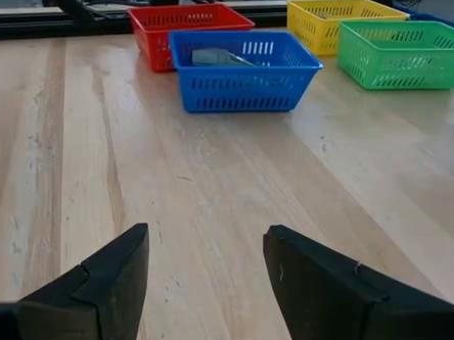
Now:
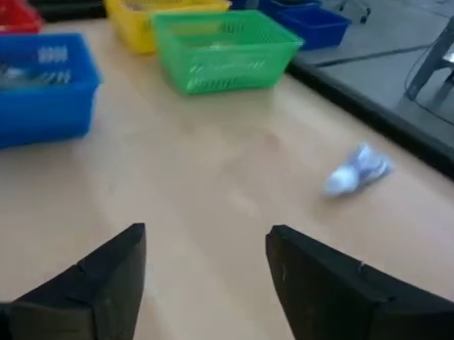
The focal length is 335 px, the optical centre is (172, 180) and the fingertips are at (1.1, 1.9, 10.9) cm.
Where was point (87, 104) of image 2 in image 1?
[305, 83]
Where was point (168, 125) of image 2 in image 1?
[357, 112]
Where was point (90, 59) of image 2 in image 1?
[304, 50]
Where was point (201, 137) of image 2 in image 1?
[391, 124]
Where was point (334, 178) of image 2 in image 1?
out of view
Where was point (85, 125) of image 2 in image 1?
[295, 102]
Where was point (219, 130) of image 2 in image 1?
[404, 121]
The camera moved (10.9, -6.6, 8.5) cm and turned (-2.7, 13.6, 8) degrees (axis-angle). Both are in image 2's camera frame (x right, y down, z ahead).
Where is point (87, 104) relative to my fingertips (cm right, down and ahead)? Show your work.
In image 1: (305, 83)
Lens distortion: small
With the camera's turn undone = (305, 83) rotated by (2.7, -13.6, -8) degrees = (206, 60)
Disparity in x = 206 - 87 = 119 px
Pixels from centre = 206 - 172 = 34 px
Depth = (focal length * move right - pixels from centre * move ahead) / disparity = (335 * 10.9 - 34 * 8.5) / 119 = (3651.5 - 289) / 119 = 3362.5 / 119 = 28.3 cm
Right of the camera = (x - centre x) * depth / focal length = (87 - 172) * 28.3 / 335 = -7.2 cm
Down from the camera = (y - centre y) * depth / focal length = (104 - 180) * 28.3 / 335 = -6.4 cm
From the fingertips = (right, down, depth) - fingertips = (-7.2, -6.4, 28.3) - (1.1, 1.9, 10.9) = (-8.3, -8.3, 17.4) cm
Would closing now pinch that exact spot? no
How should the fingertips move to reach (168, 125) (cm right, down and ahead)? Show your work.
In image 1: (357, 112)
Lens distortion: small
With the camera's turn undone = (357, 112) rotated by (2.7, -13.6, -8) degrees = (254, 84)
Disparity in x = 254 - 168 = 86 px
Pixels from centre = 254 - 172 = 82 px
Depth = (focal length * move right - pixels from centre * move ahead) / disparity = (335 * 10.9 - 82 * 8.5) / 86 = (3651.5 - 697) / 86 = 2954.5 / 86 = 34.4 cm
Right of the camera = (x - centre x) * depth / focal length = (168 - 172) * 34.4 / 335 = -0.4 cm
Down from the camera = (y - centre y) * depth / focal length = (125 - 180) * 34.4 / 335 = -5.6 cm
From the fingertips = (right, down, depth) - fingertips = (-0.4, -5.6, 34.4) - (1.1, 1.9, 10.9) = (-1.5, -7.5, 23.5) cm
Would closing now pinch that exact spot? no
